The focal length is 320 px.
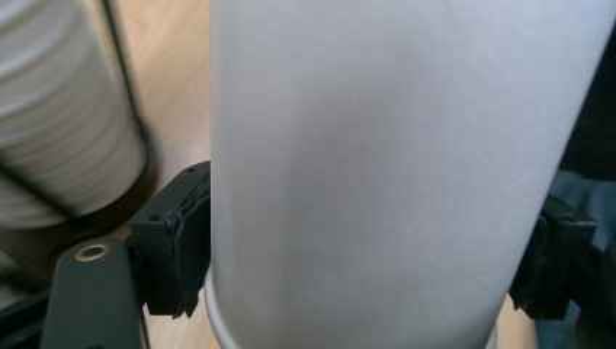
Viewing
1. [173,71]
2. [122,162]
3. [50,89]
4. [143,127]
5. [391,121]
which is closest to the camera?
[391,121]

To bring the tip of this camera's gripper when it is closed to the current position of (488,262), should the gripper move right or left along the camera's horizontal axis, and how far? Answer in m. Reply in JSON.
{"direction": "right", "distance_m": 0.023}

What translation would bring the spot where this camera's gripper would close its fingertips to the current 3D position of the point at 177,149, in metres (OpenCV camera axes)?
(-0.101, -0.024, 0.107)

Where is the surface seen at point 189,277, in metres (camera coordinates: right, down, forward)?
(-0.028, 0.025, 0.076)

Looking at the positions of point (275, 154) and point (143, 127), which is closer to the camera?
point (275, 154)

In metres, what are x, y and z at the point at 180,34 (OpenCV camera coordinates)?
(-0.111, -0.124, 0.278)

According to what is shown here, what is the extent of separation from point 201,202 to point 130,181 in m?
0.131

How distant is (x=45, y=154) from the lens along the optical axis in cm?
12.7

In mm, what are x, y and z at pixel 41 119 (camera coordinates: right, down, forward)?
(-99, -20, 116)

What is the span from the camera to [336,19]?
4.4cm

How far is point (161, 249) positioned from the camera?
0.068 metres

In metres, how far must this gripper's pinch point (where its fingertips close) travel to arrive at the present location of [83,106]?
0.111

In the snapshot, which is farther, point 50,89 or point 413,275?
point 50,89

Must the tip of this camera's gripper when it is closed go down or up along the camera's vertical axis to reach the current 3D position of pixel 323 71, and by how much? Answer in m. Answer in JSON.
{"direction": "up", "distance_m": 0.022}

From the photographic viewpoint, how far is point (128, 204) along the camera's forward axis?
0.183 meters

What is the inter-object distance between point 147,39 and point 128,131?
0.450 feet

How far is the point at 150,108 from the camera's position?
0.233 m

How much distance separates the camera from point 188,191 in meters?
0.079

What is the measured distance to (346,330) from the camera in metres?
0.063

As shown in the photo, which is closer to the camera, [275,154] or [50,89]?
[275,154]

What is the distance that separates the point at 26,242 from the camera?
16.1 cm

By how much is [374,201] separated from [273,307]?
0.032 meters

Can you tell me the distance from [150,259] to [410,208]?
5.6 centimetres

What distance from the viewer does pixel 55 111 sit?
0.119 meters

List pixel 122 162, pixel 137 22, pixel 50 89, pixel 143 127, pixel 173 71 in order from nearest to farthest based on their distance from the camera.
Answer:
1. pixel 50 89
2. pixel 122 162
3. pixel 143 127
4. pixel 173 71
5. pixel 137 22

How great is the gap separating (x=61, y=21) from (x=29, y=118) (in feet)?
0.120

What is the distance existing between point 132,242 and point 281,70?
0.164 feet
